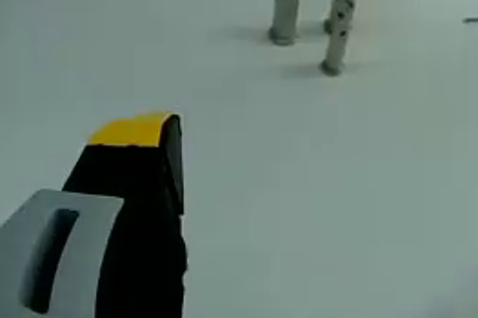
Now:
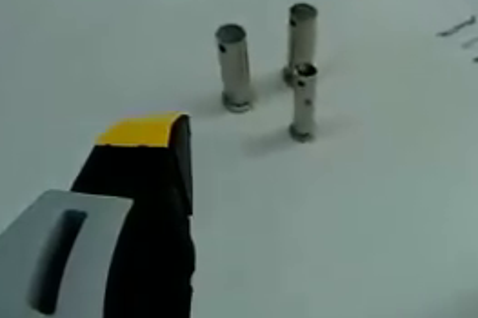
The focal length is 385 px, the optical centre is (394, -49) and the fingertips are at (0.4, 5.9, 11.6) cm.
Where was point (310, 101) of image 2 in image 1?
[343, 42]
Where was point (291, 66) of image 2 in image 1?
[333, 14]
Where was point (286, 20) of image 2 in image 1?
out of view
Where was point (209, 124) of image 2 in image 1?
[252, 52]
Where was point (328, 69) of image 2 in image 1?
[360, 30]
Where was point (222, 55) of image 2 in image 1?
out of view
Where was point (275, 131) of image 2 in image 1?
[309, 64]
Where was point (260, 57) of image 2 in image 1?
[306, 9]
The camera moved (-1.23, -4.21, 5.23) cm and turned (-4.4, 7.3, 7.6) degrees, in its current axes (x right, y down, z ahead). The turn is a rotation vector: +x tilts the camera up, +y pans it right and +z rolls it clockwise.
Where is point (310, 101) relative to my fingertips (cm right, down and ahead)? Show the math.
Match in image 1: (343, 42)
Lens distortion: too large to triangulate
Estimated depth: about 21.2 cm
Right of the camera: about -5.0 cm
Down from the camera: about 8.9 cm
From the fingertips = (right, down, depth) - fingertips = (-5.0, 8.9, 21.2) - (0.4, 5.9, 11.6) = (-5.4, 3.0, 9.6) cm
Between the fingers? no
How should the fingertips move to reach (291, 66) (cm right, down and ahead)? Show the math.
Match in image 1: (333, 14)
Lens distortion: small
Corrected for the turn = (333, 14) rotated by (4.4, -7.3, -7.6) degrees = (290, -4)
Shift in y = -4 - 66 = -70 px
Pixels from centre = -4 - (-49) = 45 px
Depth = (focal length * move down - pixels from centre * move ahead) / shift = (385 * (-4.21) - 45 * 5.23) / (-70) = (-1620.85 - 235.35) / (-70) = -1856.2 / (-70) = 26.5 cm
Right of the camera: about -7.5 cm
Down from the camera: about 8.4 cm
From the fingertips = (right, down, depth) - fingertips = (-7.5, 8.4, 26.5) - (0.4, 5.9, 11.6) = (-7.9, 2.5, 14.9) cm
Between the fingers? no
